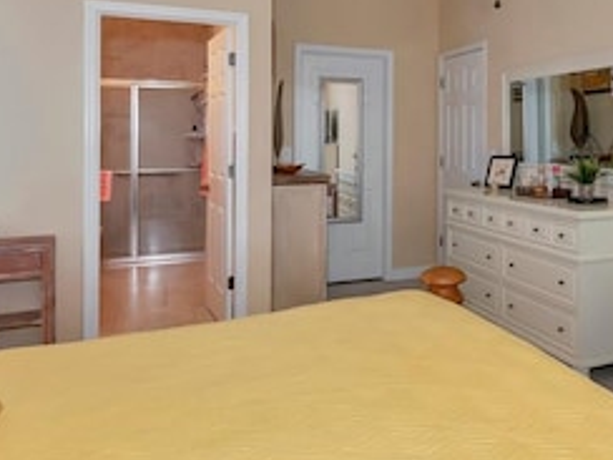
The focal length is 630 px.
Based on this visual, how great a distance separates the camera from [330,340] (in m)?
1.95

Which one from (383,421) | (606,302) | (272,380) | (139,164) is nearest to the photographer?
(383,421)

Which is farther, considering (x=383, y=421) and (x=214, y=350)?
(x=214, y=350)

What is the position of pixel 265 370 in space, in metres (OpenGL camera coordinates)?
(-0.08, -0.35, -1.76)

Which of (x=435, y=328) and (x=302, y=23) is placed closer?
(x=435, y=328)

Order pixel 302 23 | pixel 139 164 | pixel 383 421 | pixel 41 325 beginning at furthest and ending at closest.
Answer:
pixel 139 164 > pixel 302 23 > pixel 41 325 > pixel 383 421

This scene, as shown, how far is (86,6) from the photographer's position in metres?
3.77

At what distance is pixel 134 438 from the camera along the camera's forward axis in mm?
1458

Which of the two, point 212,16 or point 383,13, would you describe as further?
point 383,13

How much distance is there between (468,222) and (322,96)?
1945 mm

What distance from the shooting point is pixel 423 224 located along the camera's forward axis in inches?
223

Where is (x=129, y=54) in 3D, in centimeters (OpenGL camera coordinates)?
(-166, 180, -684)

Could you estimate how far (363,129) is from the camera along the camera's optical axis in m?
5.54

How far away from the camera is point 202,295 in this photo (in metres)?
5.52

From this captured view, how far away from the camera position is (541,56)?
3838 millimetres

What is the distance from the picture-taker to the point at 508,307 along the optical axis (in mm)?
3655

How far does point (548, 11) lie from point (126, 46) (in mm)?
4504

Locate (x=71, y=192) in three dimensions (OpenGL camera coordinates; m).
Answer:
(-1.20, 0.24, -3.91)

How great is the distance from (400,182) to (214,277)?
184cm

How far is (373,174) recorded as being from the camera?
18.3 feet

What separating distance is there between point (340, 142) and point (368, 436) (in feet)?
14.4

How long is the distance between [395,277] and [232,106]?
7.62 ft

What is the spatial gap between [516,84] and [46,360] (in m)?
3.28
